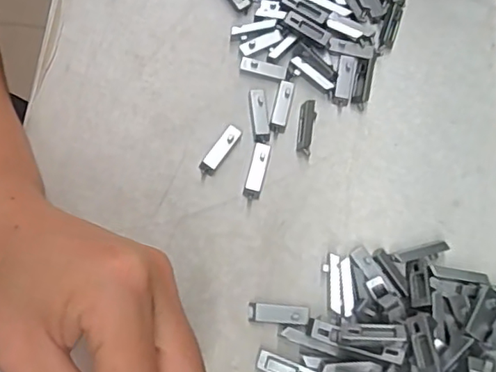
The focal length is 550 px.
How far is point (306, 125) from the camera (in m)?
0.258
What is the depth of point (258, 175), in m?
0.252
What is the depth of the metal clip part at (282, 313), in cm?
23.2
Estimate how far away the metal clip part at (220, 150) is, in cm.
25.7
